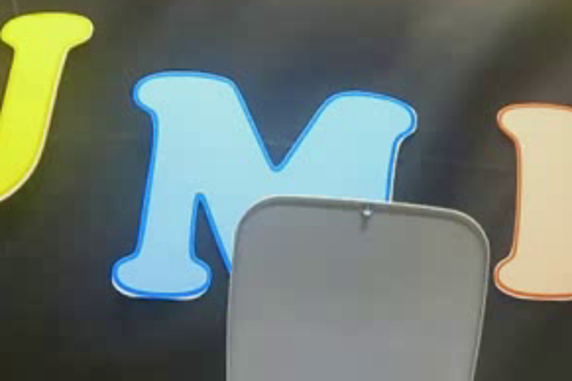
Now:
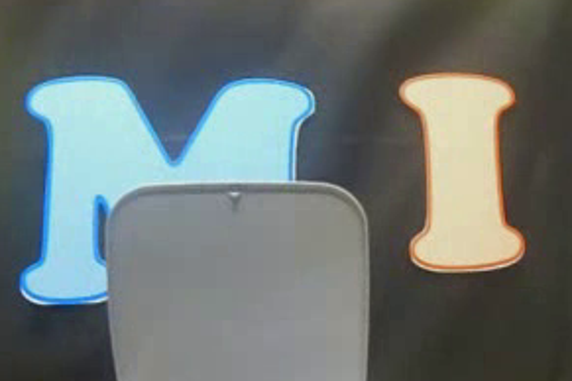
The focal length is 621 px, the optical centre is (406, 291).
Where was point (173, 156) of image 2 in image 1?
[276, 161]
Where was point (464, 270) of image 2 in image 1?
[543, 298]
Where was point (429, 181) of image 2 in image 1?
[518, 209]
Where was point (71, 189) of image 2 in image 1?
[173, 184]
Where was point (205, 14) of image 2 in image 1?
[313, 22]
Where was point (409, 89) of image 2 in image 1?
[507, 116]
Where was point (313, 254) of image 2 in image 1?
[433, 277]
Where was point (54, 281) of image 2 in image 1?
[145, 274]
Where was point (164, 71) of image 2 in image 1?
[270, 75]
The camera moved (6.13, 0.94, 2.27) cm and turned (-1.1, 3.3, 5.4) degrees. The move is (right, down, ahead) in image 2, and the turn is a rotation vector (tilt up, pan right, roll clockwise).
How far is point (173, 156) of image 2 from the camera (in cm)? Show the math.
Match in image 1: (276, 161)
Lens distortion: too large to triangulate
Depth by eye ~ 69.4 cm
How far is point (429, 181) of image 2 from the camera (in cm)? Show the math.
Match in image 1: (518, 209)
Lens distortion: too large to triangulate
Depth by eye ~ 79.0 cm
